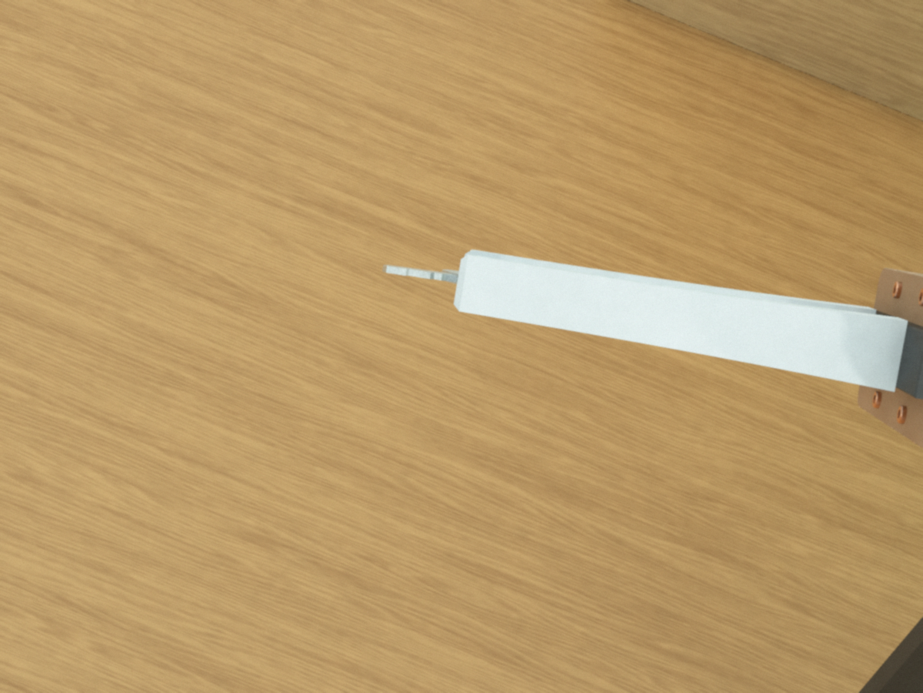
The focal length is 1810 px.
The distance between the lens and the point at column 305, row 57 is 2.24 m.
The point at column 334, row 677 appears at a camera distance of 1.68 m.
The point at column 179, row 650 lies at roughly 1.66 m from the camera.
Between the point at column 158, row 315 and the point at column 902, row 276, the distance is 1.46 m.
